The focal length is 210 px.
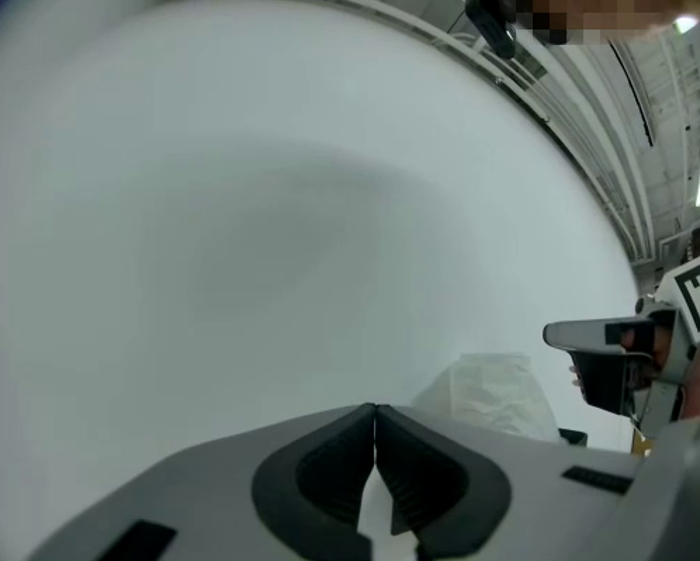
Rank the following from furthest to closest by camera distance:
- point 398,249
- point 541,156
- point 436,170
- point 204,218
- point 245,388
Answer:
point 541,156 > point 436,170 > point 398,249 > point 204,218 > point 245,388

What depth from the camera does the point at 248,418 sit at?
125 millimetres

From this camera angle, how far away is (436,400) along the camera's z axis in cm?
16.7

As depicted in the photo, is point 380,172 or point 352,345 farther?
point 380,172

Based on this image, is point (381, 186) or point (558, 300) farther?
point (558, 300)

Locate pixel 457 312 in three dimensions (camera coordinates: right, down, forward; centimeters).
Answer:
(11.2, 3.3, 20.2)

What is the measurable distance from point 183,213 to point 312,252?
117 mm

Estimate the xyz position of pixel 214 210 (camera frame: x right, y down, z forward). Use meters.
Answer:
(-0.115, -0.061, 0.164)

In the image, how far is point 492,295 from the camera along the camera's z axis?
22.6 cm

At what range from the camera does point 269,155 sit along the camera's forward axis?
0.644 feet

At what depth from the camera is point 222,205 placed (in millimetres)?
168

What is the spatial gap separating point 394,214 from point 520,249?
0.236 m

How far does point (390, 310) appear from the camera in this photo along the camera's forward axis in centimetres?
18.1

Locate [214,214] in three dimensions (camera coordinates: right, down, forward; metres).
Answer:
(-0.114, -0.057, 0.163)

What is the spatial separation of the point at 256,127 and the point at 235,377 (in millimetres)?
249

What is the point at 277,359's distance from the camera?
145 millimetres

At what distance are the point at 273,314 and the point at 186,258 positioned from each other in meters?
0.083

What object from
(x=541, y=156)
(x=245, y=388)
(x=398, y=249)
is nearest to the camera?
(x=245, y=388)

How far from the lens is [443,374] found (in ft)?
0.579

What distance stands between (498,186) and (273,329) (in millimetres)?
414

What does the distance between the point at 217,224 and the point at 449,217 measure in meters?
0.247

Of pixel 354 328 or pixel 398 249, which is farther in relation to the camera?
pixel 398 249

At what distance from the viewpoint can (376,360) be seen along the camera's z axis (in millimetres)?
164
